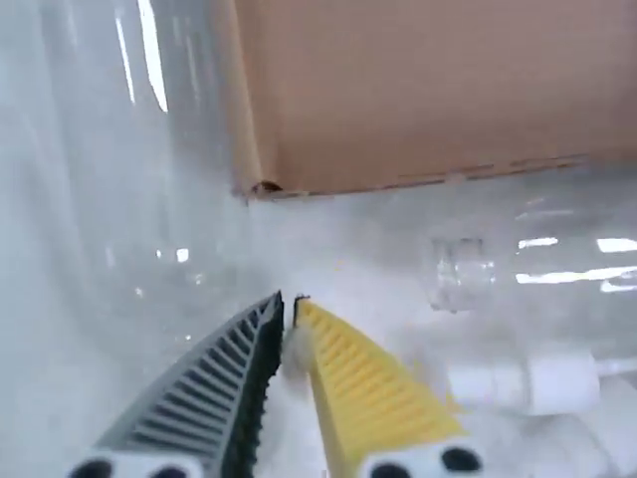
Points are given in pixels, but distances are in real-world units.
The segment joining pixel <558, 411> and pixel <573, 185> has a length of 7 cm.
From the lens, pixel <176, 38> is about 13 cm away.
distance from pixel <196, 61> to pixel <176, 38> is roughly 1 cm
